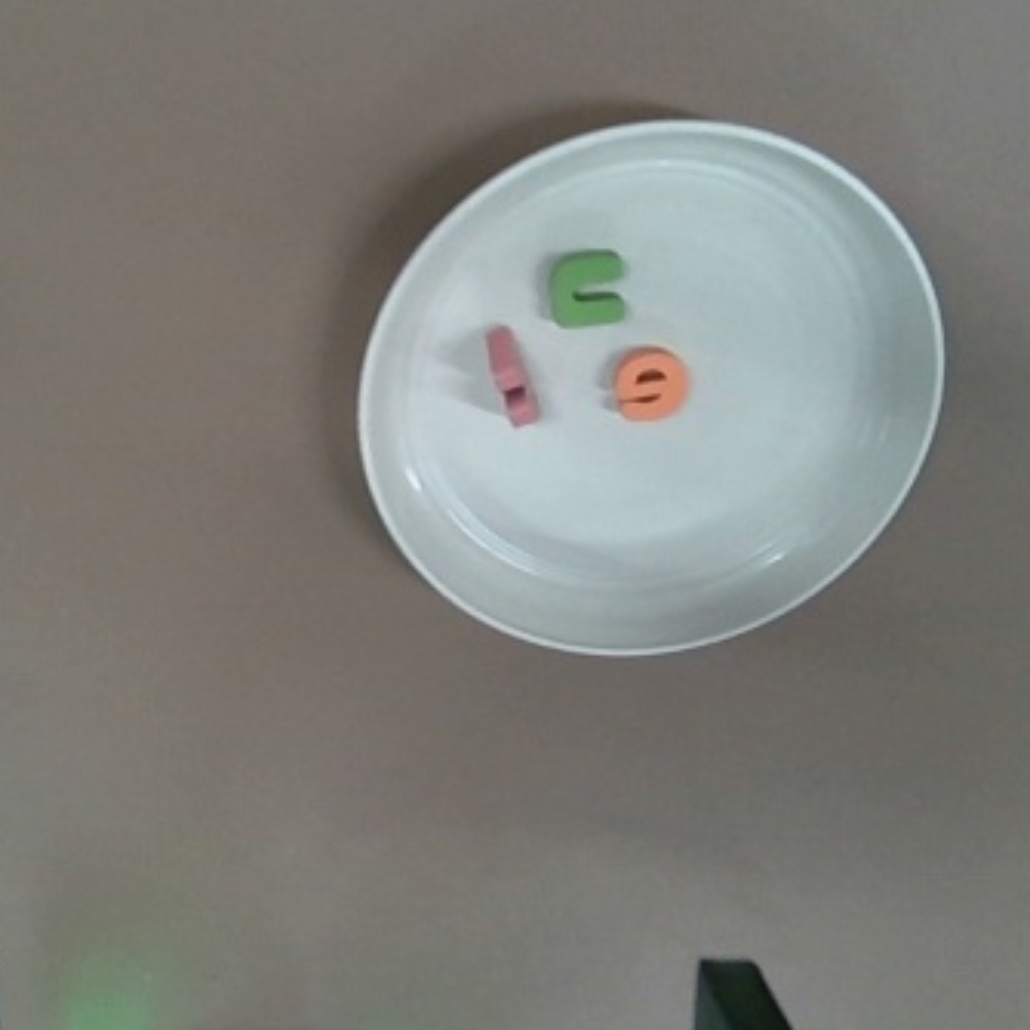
The real width of the beige plate is roughly eight inches.
Along the camera's viewing axis, the beige plate is seventeen inches out.
